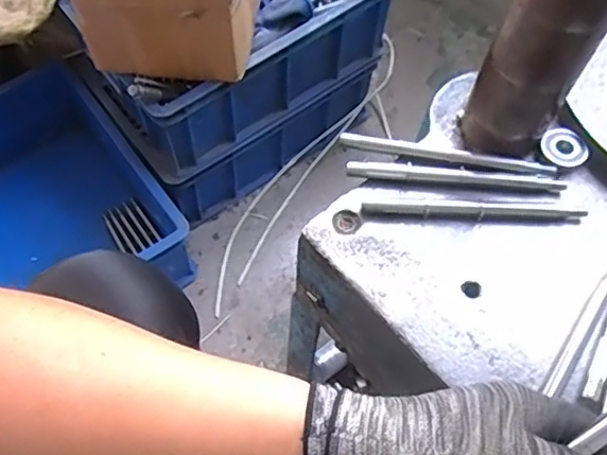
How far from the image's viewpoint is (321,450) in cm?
28.6

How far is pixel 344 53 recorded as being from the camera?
886mm

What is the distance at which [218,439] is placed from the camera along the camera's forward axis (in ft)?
0.96

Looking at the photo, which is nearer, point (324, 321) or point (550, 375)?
point (550, 375)

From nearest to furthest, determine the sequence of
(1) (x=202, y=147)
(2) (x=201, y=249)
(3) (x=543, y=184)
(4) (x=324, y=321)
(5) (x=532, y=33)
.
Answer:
(5) (x=532, y=33) < (3) (x=543, y=184) < (4) (x=324, y=321) < (1) (x=202, y=147) < (2) (x=201, y=249)

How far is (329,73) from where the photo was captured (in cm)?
90.1

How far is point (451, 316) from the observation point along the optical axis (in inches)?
17.27

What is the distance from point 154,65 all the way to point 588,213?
0.51 metres

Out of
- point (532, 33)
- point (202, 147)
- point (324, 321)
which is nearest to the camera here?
point (532, 33)

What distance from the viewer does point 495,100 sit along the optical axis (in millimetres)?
469

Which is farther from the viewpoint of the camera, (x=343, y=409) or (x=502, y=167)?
(x=502, y=167)

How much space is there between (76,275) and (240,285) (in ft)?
1.71

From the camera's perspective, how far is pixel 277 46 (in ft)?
2.54

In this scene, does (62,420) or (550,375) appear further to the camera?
(550,375)

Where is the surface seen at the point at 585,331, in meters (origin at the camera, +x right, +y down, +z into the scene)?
(0.188, 0.071, 0.430)

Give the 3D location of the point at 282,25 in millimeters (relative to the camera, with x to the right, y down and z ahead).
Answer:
(-30, -263, 803)

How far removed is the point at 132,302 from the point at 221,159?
495mm

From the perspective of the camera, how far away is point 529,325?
1.430 feet

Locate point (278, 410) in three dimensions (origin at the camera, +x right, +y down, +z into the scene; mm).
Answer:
(-13, 90, 295)

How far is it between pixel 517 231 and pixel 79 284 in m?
0.32

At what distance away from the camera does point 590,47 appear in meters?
0.41

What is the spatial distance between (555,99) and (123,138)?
0.63 m

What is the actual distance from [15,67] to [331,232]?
753mm
